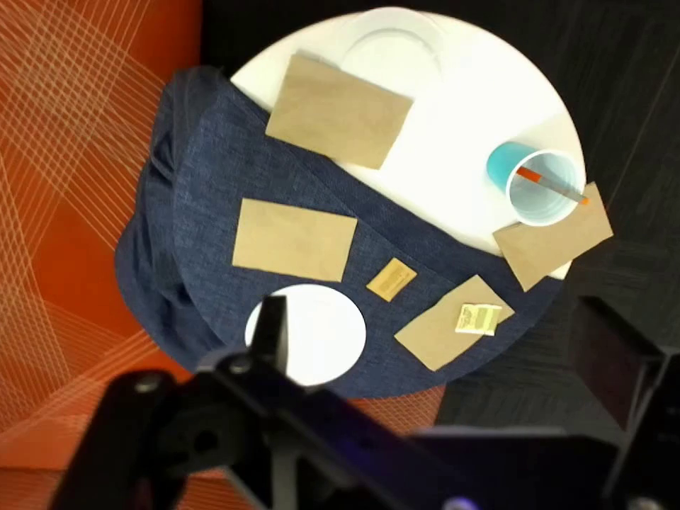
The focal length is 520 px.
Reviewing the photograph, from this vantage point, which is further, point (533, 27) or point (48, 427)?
point (533, 27)

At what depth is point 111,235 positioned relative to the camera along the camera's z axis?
3.294ft

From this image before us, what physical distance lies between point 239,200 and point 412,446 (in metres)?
0.662

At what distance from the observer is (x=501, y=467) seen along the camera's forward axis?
0.088 meters

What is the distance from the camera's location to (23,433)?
120.4cm

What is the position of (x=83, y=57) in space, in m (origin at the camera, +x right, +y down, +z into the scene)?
(-0.430, -0.333, 0.865)

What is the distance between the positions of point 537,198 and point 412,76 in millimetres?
224

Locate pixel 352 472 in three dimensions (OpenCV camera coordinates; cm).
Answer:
(0.2, 3.3, 7.9)

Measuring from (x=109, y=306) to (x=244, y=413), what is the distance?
1075 millimetres

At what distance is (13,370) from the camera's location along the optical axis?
44.19 inches

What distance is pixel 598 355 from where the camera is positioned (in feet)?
0.469

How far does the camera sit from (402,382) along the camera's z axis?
88.7cm

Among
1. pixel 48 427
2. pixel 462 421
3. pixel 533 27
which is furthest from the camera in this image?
pixel 462 421

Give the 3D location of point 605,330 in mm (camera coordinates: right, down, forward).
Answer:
(70, 20, 139)

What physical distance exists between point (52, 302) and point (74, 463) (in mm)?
1113

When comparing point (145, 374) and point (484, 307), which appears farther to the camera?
point (484, 307)

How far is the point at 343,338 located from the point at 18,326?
0.720 m

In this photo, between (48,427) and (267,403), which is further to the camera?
(48,427)

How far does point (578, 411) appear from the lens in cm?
196.9

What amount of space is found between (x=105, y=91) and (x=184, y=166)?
1.071 feet

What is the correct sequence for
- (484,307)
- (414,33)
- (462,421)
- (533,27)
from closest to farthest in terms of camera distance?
(414,33) < (484,307) < (533,27) < (462,421)

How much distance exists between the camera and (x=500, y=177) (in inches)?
26.60

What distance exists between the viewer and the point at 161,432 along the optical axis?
9.7 cm
